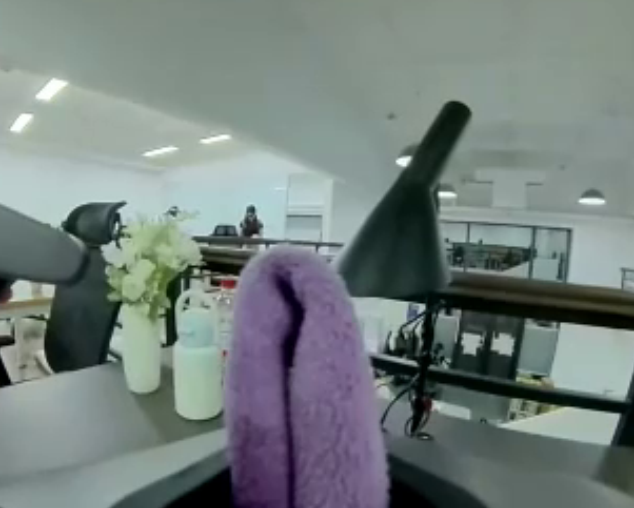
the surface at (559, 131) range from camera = 4.06 meters
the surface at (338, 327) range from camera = 0.07 meters
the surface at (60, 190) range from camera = 5.17 meters
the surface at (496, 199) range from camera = 5.35 meters
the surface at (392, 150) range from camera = 5.49 meters
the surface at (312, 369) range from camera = 0.06 meters
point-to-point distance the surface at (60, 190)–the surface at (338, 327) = 7.29 meters
